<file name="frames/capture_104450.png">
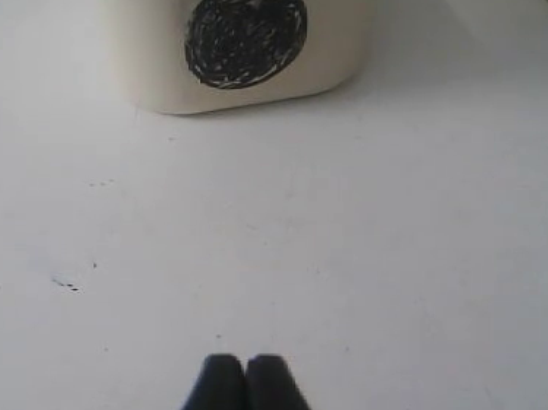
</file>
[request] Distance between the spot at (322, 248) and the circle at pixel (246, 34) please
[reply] 12.5 cm
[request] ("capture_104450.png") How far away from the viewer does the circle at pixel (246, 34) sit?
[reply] 37.9 cm
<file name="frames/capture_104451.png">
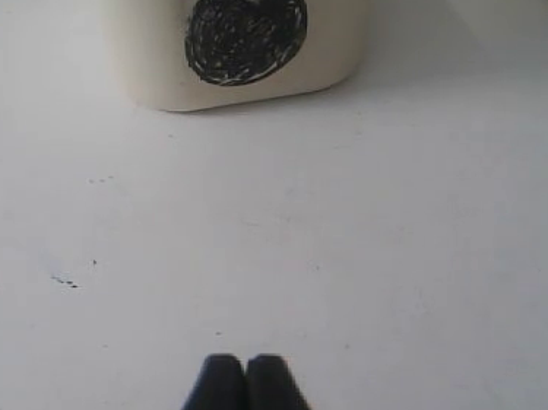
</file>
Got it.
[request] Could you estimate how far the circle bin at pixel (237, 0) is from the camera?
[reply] 36.5 cm
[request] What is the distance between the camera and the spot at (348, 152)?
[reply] 38.8 cm
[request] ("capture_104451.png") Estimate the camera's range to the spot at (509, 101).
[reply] 42.5 cm
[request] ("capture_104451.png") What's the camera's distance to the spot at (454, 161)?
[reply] 38.2 cm
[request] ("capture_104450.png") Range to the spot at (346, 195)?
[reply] 36.2 cm
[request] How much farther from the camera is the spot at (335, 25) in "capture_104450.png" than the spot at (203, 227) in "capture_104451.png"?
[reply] 5.3 cm
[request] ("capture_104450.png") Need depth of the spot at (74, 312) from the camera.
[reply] 30.2 cm
